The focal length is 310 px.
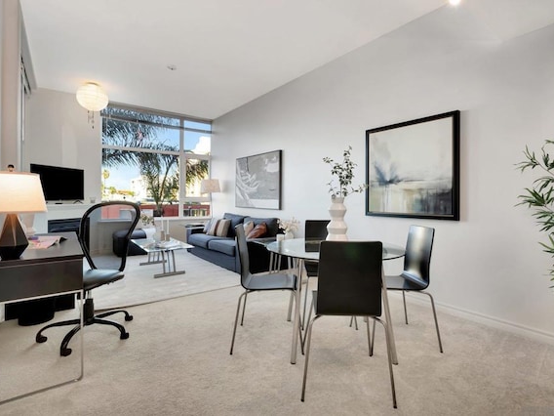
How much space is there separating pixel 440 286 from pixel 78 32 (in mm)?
4846

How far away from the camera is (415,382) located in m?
1.84

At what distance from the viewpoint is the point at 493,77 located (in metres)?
2.64

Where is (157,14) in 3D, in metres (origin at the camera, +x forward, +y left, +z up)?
(3.16, 1.23, 1.99)

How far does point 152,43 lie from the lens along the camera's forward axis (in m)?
3.75

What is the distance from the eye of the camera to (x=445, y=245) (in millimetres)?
2981

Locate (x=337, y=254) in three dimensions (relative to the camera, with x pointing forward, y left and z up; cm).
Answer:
(170, -34, -26)

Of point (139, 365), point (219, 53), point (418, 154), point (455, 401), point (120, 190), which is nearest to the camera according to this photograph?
point (455, 401)

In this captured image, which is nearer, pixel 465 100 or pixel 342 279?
pixel 342 279

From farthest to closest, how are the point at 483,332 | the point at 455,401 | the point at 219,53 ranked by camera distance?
the point at 219,53 → the point at 483,332 → the point at 455,401

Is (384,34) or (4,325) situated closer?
(4,325)

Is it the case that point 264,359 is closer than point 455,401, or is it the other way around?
point 455,401

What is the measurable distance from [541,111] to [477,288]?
5.11 feet

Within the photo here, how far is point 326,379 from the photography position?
6.16 ft

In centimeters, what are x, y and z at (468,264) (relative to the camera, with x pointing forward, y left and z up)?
(280, -178, -52)

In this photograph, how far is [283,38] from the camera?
3.60 metres

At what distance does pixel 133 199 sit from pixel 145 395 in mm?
5576

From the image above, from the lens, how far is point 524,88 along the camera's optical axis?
247cm

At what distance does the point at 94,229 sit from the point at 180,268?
221 centimetres

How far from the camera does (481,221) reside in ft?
8.89

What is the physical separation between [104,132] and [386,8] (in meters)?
5.77

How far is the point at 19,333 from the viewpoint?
2.51 meters

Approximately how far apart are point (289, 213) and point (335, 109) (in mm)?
1735
